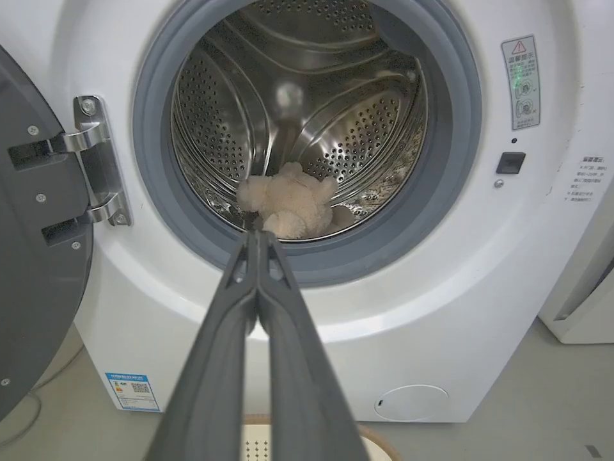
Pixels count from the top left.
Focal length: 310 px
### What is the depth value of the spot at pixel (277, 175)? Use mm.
Approximately 545 millimeters.

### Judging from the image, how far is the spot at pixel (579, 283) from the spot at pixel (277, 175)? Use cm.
Around 66.0 centimeters, point to point.

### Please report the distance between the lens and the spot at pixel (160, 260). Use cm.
I'd estimate 37.1 centimeters.

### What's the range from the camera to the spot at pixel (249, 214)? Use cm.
Roughly 54.4 centimeters from the viewpoint.

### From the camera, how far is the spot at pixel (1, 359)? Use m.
It's roughly 0.255 meters from the lens.

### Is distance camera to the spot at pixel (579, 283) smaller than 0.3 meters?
No

